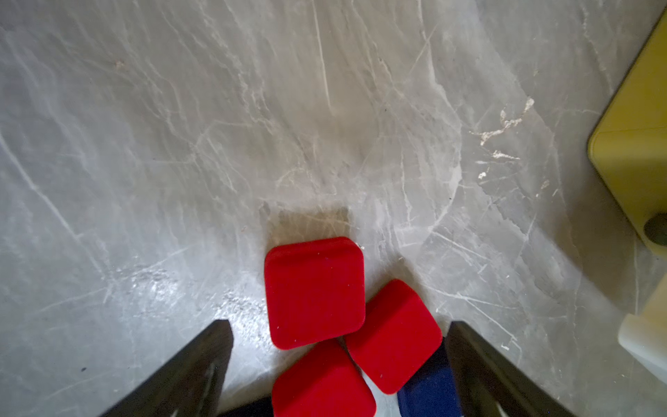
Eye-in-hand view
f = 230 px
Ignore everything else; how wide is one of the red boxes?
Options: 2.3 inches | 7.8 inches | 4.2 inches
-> 2.3 inches
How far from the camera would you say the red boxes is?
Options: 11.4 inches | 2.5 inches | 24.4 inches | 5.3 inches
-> 5.3 inches
